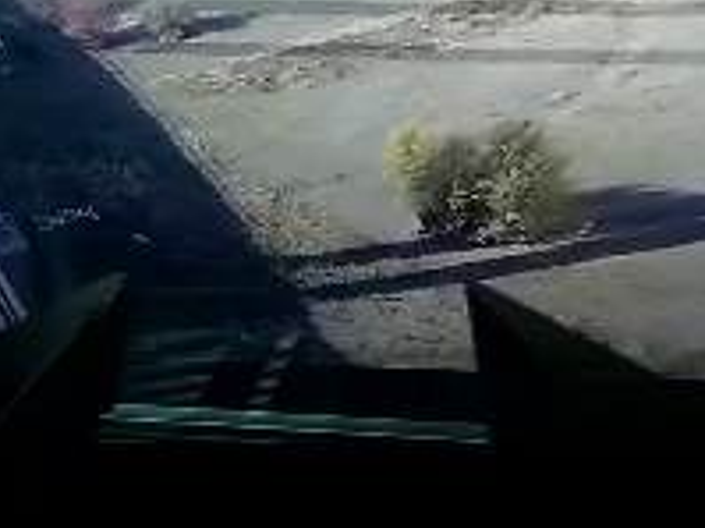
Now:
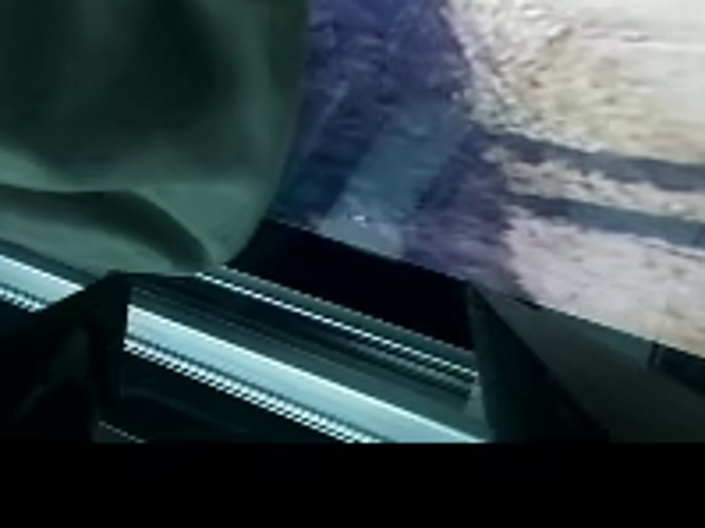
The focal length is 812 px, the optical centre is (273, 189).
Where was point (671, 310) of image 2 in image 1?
[428, 340]
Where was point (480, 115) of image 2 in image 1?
[292, 249]
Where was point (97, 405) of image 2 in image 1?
on the gripper
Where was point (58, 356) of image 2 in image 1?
on the gripper
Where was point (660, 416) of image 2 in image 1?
on the gripper
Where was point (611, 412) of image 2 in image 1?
on the gripper
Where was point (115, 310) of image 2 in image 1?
on the gripper
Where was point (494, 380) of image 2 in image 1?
on the gripper
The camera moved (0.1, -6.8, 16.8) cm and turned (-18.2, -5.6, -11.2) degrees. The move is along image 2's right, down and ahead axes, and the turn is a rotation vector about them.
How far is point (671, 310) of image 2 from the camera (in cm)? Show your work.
In image 1: (428, 340)
Lens distortion: small
With the camera's turn undone = (428, 340) rotated by (18.2, 5.6, 11.2) degrees = (502, 117)
Disparity in y = 117 - 310 = -193 px
Pixels from centre = 117 - 189 = -72 px
Depth = (focal length * move down - pixels from centre * move ahead) / disparity = (812 * (-6.8) - (-72) * 16.8) / (-193) = (-5521.6 - (-1209.6)) / (-193) = -4312 / (-193) = 22.3 cm
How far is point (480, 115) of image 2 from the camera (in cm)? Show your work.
In image 1: (292, 249)
Lens distortion: small
With the camera's turn undone = (292, 249) rotated by (18.2, 5.6, 11.2) degrees = (387, -1)
Disparity in y = -1 - 115 = -116 px
Pixels from centre = -1 - 189 = -190 px
Depth = (focal length * move down - pixels from centre * move ahead) / disparity = (812 * (-6.8) - (-190) * 16.8) / (-116) = (-5521.6 - (-3192)) / (-116) = -2329.6 / (-116) = 20.1 cm
